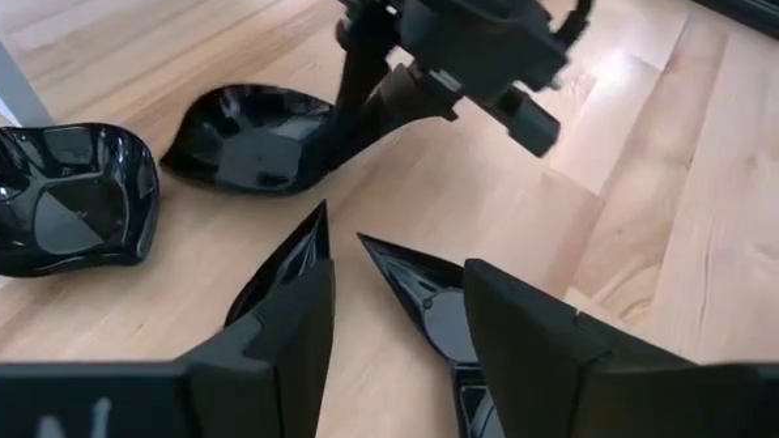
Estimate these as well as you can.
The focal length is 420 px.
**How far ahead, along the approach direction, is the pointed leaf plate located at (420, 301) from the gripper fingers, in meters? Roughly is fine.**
approx. 0.09 m

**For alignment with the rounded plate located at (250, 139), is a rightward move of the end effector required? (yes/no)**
no

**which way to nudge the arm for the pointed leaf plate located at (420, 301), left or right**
right

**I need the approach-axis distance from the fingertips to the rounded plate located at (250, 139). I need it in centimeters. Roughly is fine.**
approx. 16 cm

